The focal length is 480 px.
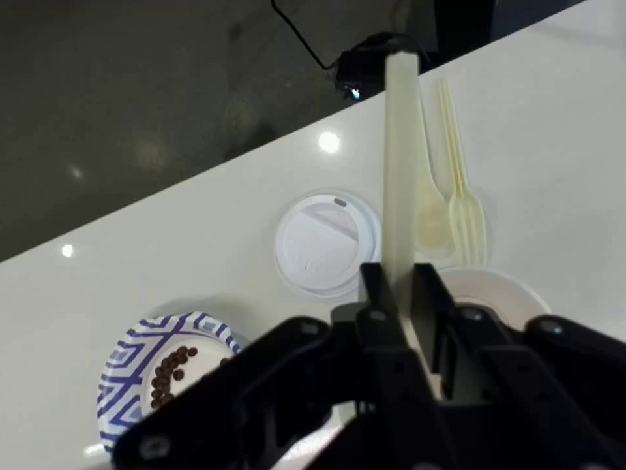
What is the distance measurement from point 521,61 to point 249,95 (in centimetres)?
113.9

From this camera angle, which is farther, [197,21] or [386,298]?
[197,21]

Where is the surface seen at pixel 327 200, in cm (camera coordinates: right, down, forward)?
(1.1, -2.7, 37.7)

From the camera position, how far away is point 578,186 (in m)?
0.340

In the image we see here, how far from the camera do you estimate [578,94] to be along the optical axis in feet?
1.142

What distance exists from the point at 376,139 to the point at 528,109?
0.375ft

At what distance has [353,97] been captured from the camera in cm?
131.2

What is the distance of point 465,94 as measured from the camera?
372mm

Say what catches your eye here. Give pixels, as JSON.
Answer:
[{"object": "white spoon", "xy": [401, 150]}]

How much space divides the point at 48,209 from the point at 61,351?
51.15 inches

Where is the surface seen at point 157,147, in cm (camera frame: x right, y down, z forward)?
(-48.1, -27.1, 148.3)

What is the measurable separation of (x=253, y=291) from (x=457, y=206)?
0.586ft

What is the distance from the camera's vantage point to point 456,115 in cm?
37.2

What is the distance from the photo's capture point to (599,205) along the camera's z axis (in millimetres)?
335

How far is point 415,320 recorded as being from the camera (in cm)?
16.5

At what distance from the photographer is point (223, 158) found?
1411 mm

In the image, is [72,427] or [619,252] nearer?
[619,252]

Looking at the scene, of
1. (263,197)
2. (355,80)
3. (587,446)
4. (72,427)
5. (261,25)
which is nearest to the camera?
(587,446)
